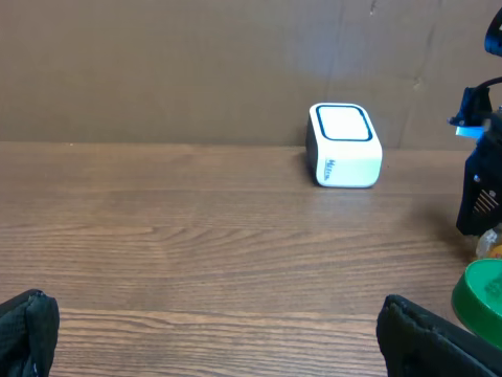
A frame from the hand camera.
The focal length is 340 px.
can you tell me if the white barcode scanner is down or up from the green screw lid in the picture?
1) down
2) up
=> 2
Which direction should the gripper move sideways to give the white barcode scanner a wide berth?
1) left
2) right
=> 1
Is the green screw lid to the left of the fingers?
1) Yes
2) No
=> 2
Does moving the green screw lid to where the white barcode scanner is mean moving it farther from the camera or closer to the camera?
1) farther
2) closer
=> 1
